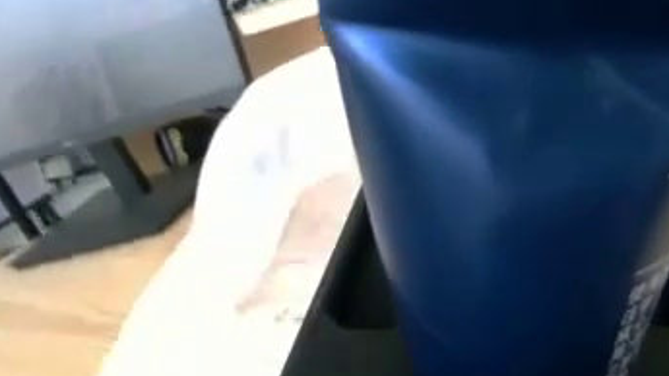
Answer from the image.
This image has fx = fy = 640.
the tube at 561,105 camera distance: 4.5 cm
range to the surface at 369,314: 8.6 cm
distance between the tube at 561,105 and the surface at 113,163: 85.6 cm
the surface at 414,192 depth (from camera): 5.4 cm
